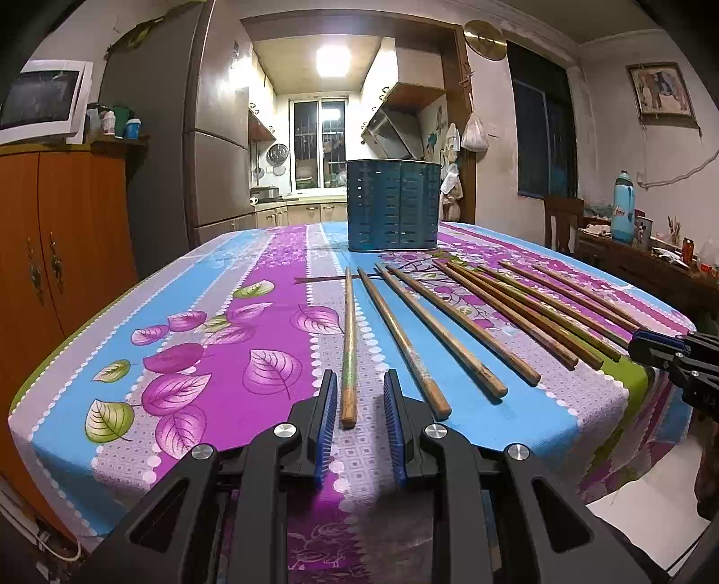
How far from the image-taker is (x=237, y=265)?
36.0 cm

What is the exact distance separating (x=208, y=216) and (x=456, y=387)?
3.256 feet

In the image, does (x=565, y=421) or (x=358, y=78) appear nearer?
(x=565, y=421)

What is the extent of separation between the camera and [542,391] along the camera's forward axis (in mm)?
118

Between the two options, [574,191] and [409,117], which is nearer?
[574,191]

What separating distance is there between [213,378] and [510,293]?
25.8cm

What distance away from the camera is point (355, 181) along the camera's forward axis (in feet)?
1.223

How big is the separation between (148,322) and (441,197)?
68.42 inches

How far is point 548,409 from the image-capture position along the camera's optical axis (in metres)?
0.106

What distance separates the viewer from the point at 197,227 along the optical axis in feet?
2.600

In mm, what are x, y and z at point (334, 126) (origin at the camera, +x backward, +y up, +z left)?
(-3184, 2441, 332)

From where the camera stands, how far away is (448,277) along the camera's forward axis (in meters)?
0.295

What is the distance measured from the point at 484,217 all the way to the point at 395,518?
178.6cm

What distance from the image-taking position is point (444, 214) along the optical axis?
1.639m

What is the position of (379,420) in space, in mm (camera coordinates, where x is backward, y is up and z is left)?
(-113, -49, -9)

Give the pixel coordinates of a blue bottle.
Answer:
[623, 207]

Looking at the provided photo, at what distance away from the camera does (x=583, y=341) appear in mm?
157

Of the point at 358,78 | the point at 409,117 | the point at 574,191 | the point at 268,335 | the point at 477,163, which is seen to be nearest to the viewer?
the point at 268,335

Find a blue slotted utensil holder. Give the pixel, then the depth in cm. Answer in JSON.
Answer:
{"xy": [393, 205], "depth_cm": 38.3}
